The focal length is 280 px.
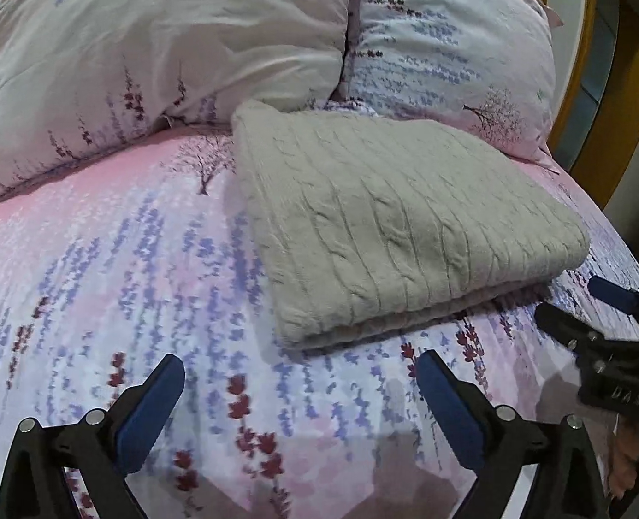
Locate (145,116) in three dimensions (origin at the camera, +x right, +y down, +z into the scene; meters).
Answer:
(-0.176, -0.151, 0.227)

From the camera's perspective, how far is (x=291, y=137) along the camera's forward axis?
0.173 m

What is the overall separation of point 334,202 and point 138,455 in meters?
0.123

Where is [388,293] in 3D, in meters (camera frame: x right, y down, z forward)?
(0.029, 0.014, 0.116)

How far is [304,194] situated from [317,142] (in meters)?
0.061

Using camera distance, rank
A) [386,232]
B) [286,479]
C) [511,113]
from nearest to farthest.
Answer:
[286,479]
[386,232]
[511,113]

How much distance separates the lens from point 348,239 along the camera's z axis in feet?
0.398

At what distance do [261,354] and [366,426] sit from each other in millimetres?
56

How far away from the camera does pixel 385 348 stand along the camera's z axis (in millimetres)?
134

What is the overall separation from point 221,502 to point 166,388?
0.051 metres

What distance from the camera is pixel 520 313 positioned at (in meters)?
0.161

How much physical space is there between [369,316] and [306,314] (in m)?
0.028

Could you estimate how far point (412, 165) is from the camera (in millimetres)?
160

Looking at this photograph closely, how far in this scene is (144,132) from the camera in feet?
0.808

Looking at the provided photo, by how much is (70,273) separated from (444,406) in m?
0.226

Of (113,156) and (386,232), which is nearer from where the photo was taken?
(386,232)

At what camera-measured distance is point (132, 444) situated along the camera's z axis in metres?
0.055

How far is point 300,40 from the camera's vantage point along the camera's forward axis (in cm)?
23.7

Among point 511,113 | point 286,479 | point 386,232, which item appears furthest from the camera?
point 511,113

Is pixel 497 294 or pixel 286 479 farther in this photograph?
pixel 497 294

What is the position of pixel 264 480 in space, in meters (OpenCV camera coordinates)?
(-0.020, 0.084, 0.082)

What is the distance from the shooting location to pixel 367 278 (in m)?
0.116

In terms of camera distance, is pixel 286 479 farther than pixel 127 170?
No
